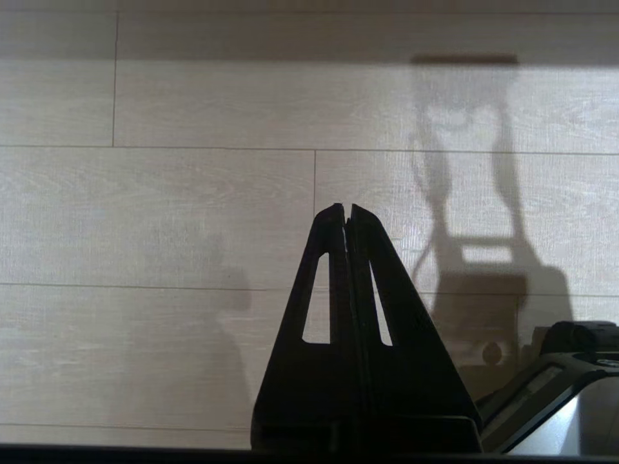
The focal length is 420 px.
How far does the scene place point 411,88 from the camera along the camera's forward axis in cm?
58.6

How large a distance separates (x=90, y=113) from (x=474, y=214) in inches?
22.06

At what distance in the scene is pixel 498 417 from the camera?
1.251 feet

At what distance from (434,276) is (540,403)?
0.247m

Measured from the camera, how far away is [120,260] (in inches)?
23.18

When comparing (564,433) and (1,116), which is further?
(1,116)

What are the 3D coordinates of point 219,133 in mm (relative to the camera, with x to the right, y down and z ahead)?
(-126, -139, 591)

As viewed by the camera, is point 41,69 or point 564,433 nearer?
point 564,433

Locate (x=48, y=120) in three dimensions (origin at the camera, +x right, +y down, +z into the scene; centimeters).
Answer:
(-37.4, -16.0, 59.6)

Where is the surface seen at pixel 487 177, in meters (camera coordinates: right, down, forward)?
(0.247, -0.076, 0.581)

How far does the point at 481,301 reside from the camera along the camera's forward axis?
1.895ft

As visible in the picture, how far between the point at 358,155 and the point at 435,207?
12.9 centimetres

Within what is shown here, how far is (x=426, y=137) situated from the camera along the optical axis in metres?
0.584

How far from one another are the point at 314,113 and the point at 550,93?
0.329 meters

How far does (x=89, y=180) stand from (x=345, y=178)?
0.363 meters

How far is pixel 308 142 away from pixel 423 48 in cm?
20.8

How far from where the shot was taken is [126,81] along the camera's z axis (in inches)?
23.42

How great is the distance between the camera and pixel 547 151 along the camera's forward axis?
0.580 metres

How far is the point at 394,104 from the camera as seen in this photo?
1.923 ft

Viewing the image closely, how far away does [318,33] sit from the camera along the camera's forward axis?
1.937 feet

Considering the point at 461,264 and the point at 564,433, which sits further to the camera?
the point at 461,264
